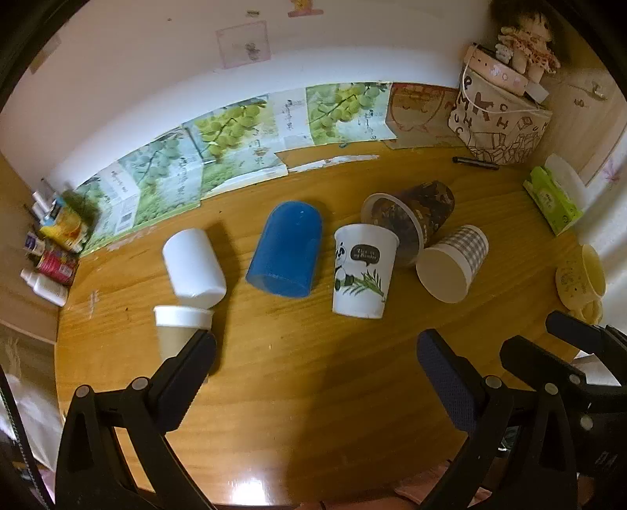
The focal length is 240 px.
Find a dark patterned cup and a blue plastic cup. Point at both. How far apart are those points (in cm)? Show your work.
Dark patterned cup: pixel (416, 215), depth ≈ 22.8 cm
Blue plastic cup: pixel (288, 250), depth ≈ 24.6 cm
Difference in the image plane ≈ 13.5 cm
Depth difference = 24.6 − 22.8 = 1.8 cm
Distance = √(difference in the image plane² + depth difference²) = √(13.5² + 1.8²) = 13.6 cm
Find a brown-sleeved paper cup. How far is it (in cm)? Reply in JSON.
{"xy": [178, 333], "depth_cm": 20.8}
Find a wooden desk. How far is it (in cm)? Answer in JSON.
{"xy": [313, 412], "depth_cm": 22.4}
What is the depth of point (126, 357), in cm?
25.4
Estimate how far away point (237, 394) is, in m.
0.236
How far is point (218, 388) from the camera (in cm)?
23.8
